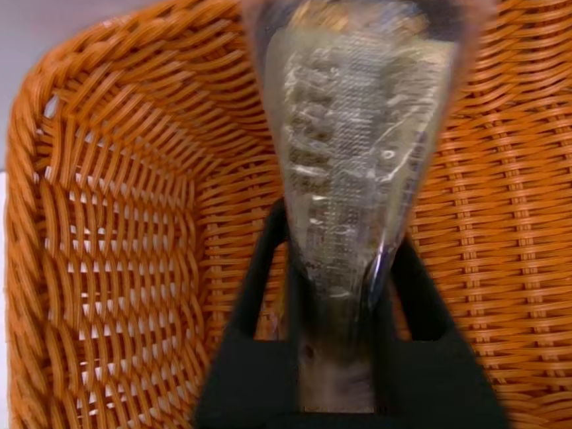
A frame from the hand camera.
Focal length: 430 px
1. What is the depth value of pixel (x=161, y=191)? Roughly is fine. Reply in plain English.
In this image, the depth of pixel (x=161, y=191) is roughly 21 cm.
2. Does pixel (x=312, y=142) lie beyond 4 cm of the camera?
Yep.
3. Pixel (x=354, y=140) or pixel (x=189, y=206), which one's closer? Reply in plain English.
Of pixel (x=189, y=206) and pixel (x=354, y=140), the lower depth value goes to pixel (x=354, y=140).
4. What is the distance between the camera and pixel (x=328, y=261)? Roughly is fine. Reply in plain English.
Pixel (x=328, y=261) lies at roughly 9 cm from the camera.
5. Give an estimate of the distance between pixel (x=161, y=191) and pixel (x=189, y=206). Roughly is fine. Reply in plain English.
Taking depth into account, pixel (x=161, y=191) and pixel (x=189, y=206) are 2 cm apart.
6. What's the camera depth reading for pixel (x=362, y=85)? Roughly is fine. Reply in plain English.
The z-distance from the camera to pixel (x=362, y=85) is 8 cm.
